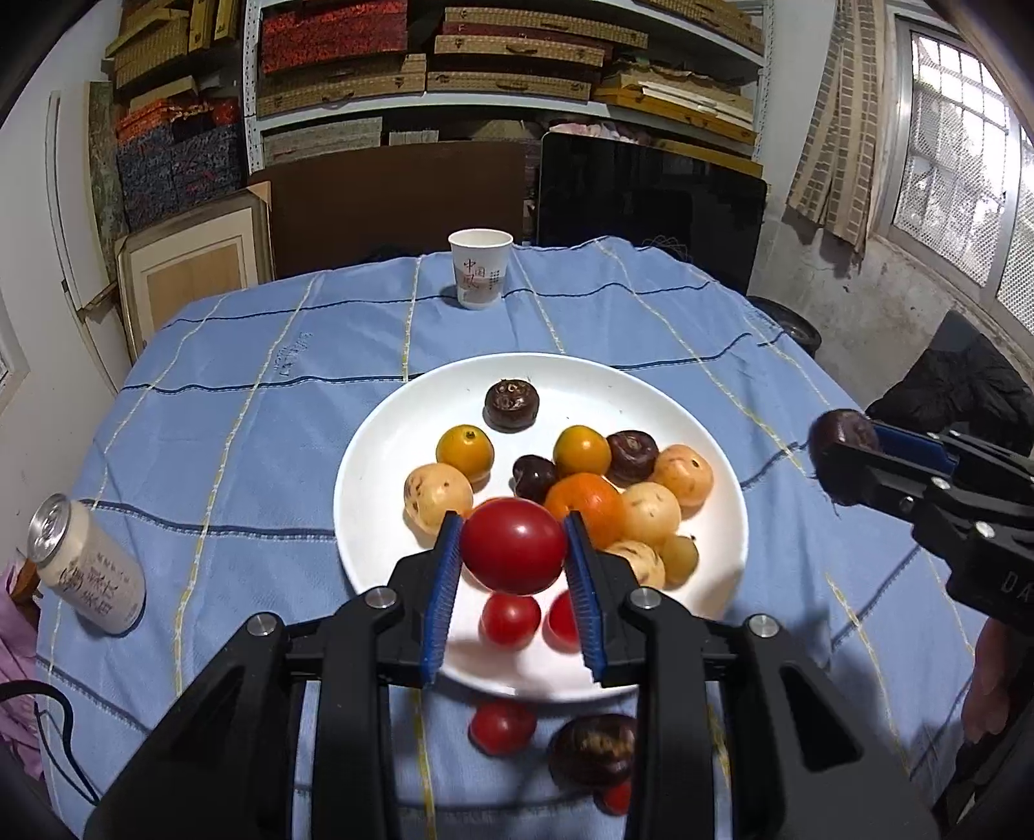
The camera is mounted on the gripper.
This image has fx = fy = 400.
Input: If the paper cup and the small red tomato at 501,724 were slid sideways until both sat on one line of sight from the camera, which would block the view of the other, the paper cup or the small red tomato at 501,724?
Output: the small red tomato
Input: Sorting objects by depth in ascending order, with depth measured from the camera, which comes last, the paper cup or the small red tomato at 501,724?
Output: the paper cup
